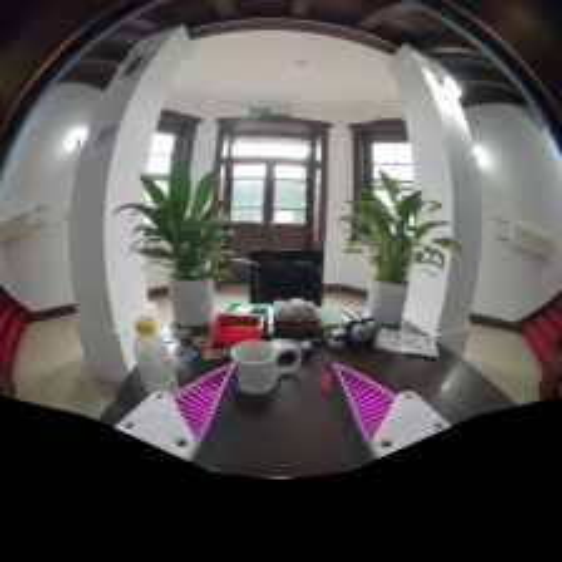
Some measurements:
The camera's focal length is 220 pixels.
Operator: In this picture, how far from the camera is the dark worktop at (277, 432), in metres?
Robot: 0.294
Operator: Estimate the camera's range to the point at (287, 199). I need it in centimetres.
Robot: 363.4
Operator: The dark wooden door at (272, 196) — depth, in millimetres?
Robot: 3599
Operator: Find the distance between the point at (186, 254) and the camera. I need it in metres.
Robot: 0.623
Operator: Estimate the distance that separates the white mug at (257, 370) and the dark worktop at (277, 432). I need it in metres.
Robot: 0.122
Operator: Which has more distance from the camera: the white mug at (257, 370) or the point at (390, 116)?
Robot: point at (390, 116)
